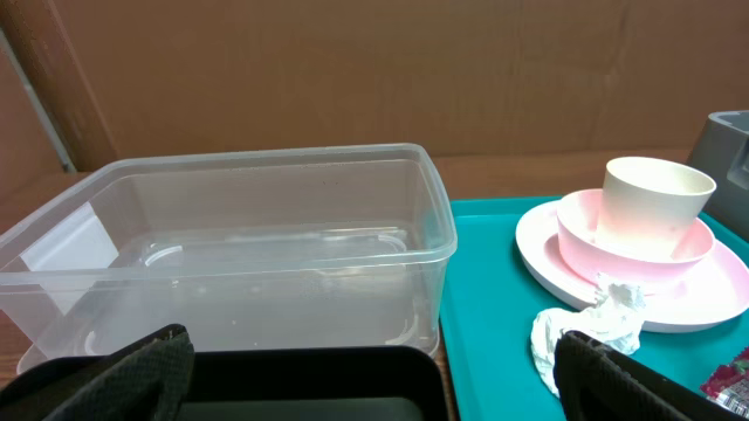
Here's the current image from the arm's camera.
**I need to center on the white tissue near (610, 321). Shift left or right? Answer in a sentence.**
For alignment with the white tissue near (610, 321), the direction of travel is right.

**How far should I advance the hand so its fingertips are level with the white tissue near (610, 321)? Answer in a sentence.**
The approach depth from the fingertips to the white tissue near (610, 321) is about 13.4 centimetres.

**Is the bowl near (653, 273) on the left or right of the gripper as seen in the photo? Answer in a sentence.**
To line up with the bowl, the gripper must shift right.

**How far away along the pointing direction is the bowl from the gripper fingertips? Answer in a sentence.**
Along the gripper's pointing direction, the bowl lies ahead of the fingertips by 17.4 centimetres.

